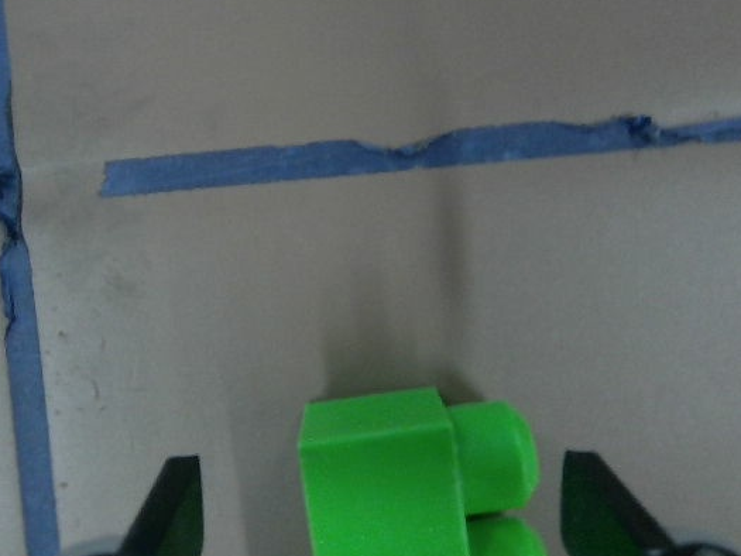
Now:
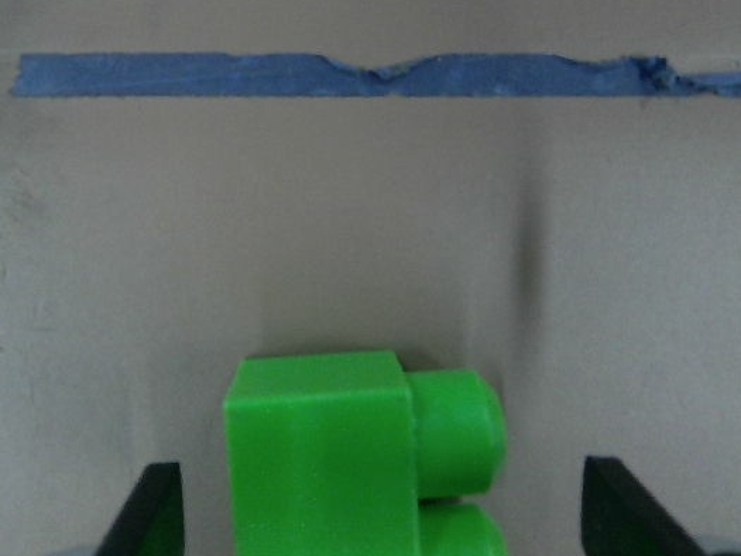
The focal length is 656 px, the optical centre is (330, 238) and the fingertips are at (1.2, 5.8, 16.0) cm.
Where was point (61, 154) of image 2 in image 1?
[143, 241]
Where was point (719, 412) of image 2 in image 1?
[728, 421]
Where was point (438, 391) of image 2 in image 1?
[475, 421]
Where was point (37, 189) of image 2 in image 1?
[126, 272]
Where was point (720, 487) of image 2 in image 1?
[736, 488]
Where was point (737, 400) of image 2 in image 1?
out of view
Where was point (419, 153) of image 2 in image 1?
[443, 215]
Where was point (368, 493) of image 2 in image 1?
[422, 513]
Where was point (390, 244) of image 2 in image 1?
[425, 295]
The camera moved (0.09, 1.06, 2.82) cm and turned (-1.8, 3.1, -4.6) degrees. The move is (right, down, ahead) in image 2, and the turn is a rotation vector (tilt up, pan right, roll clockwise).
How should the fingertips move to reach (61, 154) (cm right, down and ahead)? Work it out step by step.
Match in image 1: (143, 241)
Lens distortion: small
Corrected for the turn = (143, 241) rotated by (1.8, -3.1, 4.6) degrees = (105, 204)
Disparity in y = 204 - 154 = 50 px
Pixels from centre = 204 - 238 = -34 px
Depth = (focal length * move down - pixels from centre * move ahead) / disparity = (656 * 1.06 - (-34) * 2.82) / 50 = (695.36 - (-95.88)) / 50 = 791.24 / 50 = 15.8 cm
Right of the camera = (x - centre x) * depth / focal length = (61 - 330) * 15.8 / 656 = -6.5 cm
Down from the camera = (y - centre y) * depth / focal length = (154 - 238) * 15.8 / 656 = -2.0 cm
Offset = (right, down, depth) - fingertips = (-6.5, -2.0, 15.8) - (1.2, 5.8, 16.0) = (-7.7, -7.8, -0.2) cm
Between the fingers? no
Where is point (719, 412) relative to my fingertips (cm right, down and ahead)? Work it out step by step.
Match in image 1: (728, 421)
Lens distortion: small
Corrected for the turn = (728, 421) rotated by (1.8, -3.1, 4.6) degrees = (663, 423)
Disparity in x = 663 - 719 = -56 px
Pixels from centre = 663 - 330 = 333 px
Depth = (focal length * move right - pixels from centre * move ahead) / disparity = (656 * 0.09 - 333 * 2.82) / (-56) = (59.04 - 939.06) / (-56) = -880.02 / (-56) = 15.7 cm
Right of the camera = (x - centre x) * depth / focal length = (719 - 330) * 15.7 / 656 = 9.3 cm
Down from the camera = (y - centre y) * depth / focal length = (412 - 238) * 15.7 / 656 = 4.2 cm
Offset = (right, down, depth) - fingertips = (9.3, 4.2, 15.7) - (1.2, 5.8, 16.0) = (8.1, -1.6, -0.3) cm
Between the fingers? no
